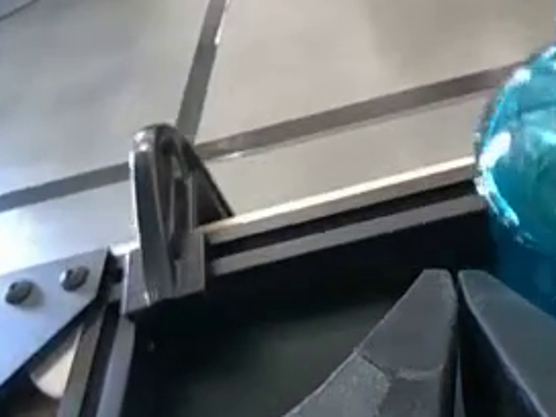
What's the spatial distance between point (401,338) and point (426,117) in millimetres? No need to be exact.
The distance from point (401,338) to point (426,117) is 1457 mm.
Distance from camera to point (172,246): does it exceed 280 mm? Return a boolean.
False
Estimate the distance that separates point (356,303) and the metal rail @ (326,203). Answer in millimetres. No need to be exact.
The distance from point (356,303) to the metal rail @ (326,203) is 35 mm.
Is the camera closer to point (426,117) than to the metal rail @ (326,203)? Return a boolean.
False
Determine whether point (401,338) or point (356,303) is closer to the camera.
Comparing point (401,338) and point (356,303), the smaller distance from the camera belongs to point (401,338).
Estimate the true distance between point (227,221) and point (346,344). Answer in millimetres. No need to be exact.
Measured point to point, point (227,221) and point (346,344) are 65 mm apart.
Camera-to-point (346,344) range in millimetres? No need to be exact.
In this image, the depth of point (346,344) is roughly 198 mm.
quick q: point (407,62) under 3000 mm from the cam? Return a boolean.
True
